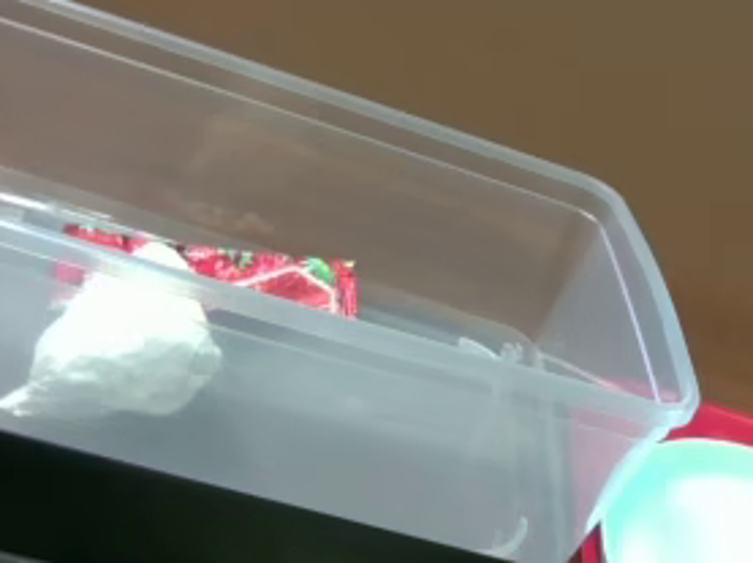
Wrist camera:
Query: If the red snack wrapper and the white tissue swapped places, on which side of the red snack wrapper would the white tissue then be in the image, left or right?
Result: right
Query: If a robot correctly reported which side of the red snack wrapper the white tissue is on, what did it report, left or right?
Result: left
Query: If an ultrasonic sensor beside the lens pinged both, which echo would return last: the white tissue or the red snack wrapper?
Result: the red snack wrapper
